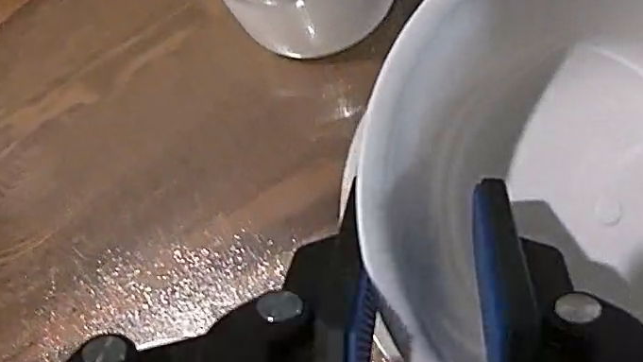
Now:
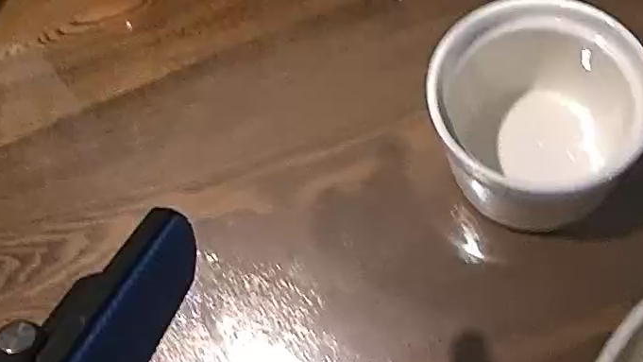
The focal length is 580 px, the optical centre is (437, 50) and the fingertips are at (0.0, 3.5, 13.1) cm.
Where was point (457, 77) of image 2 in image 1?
out of view
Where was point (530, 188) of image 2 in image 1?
out of view
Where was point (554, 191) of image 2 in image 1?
out of view
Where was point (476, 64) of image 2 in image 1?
out of view
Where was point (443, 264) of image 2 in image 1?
[244, 106]
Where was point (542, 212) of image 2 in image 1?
[325, 27]
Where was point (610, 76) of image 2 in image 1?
out of view
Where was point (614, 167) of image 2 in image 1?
out of view
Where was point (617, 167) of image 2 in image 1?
out of view
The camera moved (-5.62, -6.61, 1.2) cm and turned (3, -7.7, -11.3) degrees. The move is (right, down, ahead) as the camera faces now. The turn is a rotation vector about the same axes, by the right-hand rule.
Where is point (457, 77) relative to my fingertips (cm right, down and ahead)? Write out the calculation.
In image 1: out of view, so can't triangulate
Estimated depth ≈ 22.5 cm
Right of the camera = (x - centre x) * depth / focal length = (457 - 437) * 22.5 / 580 = 0.8 cm
Down from the camera = (y - centre y) * depth / focal length = (77 - 50) * 22.5 / 580 = 1.0 cm
Offset = (right, down, depth) - fingertips = (0.8, 1.0, 22.5) - (0.0, 3.5, 13.1) = (0.8, -2.5, 9.4) cm
Would closing now pinch that exact spot? no
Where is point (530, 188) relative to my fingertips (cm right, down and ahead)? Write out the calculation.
In image 1: out of view, so can't triangulate
Estimated depth ≈ 18.4 cm
Right of the camera = (x - centre x) * depth / focal length = (530 - 437) * 18.4 / 580 = 3.0 cm
Down from the camera = (y - centre y) * depth / focal length = (188 - 50) * 18.4 / 580 = 4.4 cm
Offset = (right, down, depth) - fingertips = (3.0, 4.4, 18.4) - (0.0, 3.5, 13.1) = (3.0, 0.9, 5.3) cm
Would closing now pinch that exact spot? no
